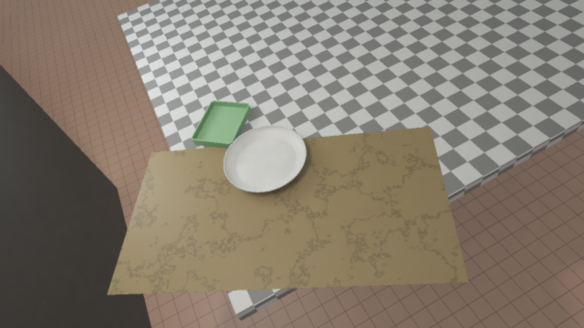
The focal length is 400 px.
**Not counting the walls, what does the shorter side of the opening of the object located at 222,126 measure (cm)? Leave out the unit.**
8.6

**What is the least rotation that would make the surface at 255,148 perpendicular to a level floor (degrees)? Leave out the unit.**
90

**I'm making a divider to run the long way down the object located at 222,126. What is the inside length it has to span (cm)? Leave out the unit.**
10.6

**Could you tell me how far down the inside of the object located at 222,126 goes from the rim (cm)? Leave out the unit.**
1.3

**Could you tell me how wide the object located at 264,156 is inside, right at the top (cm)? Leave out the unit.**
15.2

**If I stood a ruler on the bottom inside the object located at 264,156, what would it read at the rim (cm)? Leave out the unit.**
1.4

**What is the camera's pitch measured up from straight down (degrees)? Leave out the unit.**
39

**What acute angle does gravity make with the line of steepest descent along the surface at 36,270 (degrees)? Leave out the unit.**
0

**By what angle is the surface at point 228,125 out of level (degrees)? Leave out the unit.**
0

